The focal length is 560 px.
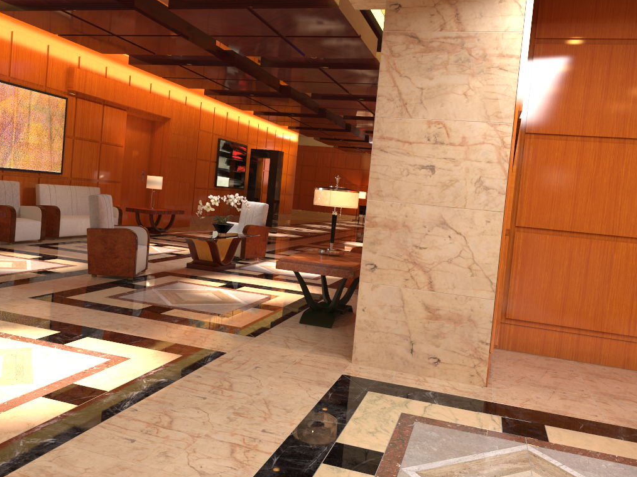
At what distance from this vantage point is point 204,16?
6.83m

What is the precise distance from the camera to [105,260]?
6.45 meters

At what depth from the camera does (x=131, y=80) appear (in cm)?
1221

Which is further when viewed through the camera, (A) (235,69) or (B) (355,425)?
(A) (235,69)

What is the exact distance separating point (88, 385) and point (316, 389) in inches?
52.7

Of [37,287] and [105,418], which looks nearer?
[105,418]

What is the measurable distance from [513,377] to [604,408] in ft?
2.10

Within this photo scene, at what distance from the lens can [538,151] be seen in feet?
15.4

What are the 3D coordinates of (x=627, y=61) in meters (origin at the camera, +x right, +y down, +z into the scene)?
(2.50, -1.44, 4.46)

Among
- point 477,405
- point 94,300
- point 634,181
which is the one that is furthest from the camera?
point 94,300

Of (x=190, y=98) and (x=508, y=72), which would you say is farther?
(x=190, y=98)

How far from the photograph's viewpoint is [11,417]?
8.93 ft

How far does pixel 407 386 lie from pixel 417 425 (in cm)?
63

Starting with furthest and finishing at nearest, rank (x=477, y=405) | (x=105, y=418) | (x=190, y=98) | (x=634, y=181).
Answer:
1. (x=190, y=98)
2. (x=634, y=181)
3. (x=477, y=405)
4. (x=105, y=418)

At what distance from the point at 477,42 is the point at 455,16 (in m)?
0.24

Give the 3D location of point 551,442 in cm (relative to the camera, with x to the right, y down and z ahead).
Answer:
(124, 109, 302)

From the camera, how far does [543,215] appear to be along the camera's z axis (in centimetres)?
471

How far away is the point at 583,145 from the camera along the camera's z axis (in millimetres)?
4590

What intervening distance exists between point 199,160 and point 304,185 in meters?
14.7

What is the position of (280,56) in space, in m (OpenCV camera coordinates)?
(-0.59, -2.83, 8.56)

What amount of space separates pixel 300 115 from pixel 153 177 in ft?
16.1

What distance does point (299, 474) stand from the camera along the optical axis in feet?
7.99

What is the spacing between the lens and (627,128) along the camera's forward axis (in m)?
4.49
